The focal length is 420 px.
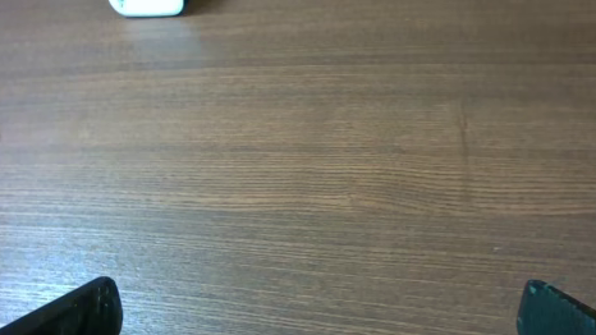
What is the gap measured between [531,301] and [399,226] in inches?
6.36

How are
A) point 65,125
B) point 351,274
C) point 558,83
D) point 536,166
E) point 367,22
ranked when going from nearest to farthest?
1. point 351,274
2. point 536,166
3. point 558,83
4. point 65,125
5. point 367,22

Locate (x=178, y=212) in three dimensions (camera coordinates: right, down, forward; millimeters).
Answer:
(-80, 30, 283)

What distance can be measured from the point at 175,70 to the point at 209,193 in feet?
0.508

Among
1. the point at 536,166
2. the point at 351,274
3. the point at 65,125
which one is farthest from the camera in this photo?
the point at 65,125

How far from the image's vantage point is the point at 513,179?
0.841 ft

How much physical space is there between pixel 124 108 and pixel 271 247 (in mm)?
199

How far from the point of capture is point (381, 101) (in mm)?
319

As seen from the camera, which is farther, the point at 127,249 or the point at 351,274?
the point at 127,249

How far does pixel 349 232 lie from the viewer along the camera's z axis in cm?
25.3

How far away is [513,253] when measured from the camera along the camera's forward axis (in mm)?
227

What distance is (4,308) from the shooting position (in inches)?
10.21

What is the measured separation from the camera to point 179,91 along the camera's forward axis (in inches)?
14.43

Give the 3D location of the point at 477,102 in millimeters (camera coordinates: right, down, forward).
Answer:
(135, -49, 302)

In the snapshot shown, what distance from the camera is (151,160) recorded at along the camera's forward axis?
1.043 ft

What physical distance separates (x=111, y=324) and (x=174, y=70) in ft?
1.069

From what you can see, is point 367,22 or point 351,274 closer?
point 351,274

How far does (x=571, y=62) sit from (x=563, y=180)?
12.4 centimetres

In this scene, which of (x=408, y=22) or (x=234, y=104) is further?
(x=408, y=22)

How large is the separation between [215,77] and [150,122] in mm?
69

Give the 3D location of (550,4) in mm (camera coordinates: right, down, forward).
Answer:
(235, -152, 365)

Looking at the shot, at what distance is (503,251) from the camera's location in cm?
22.9

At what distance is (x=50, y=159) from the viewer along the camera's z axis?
0.337 m
